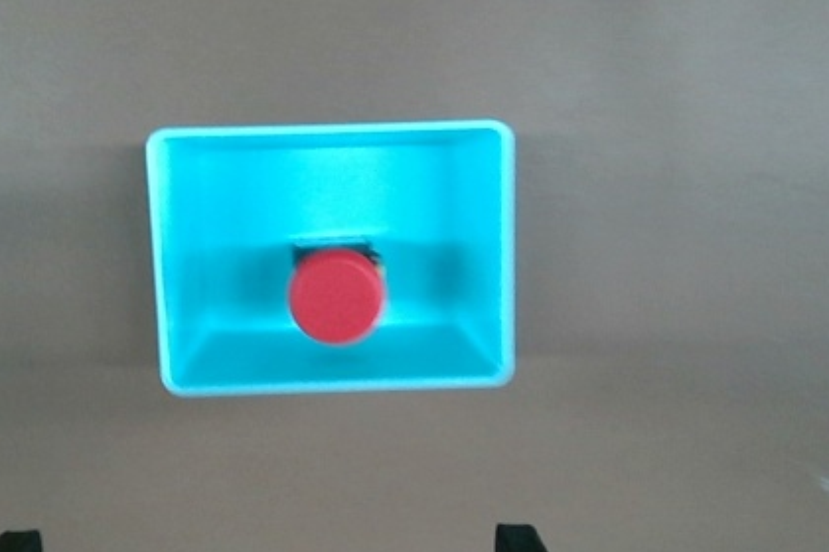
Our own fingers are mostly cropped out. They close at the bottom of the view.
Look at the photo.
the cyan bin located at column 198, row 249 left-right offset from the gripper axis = 2.0 in to the left
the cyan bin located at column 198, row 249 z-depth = 14.7 in
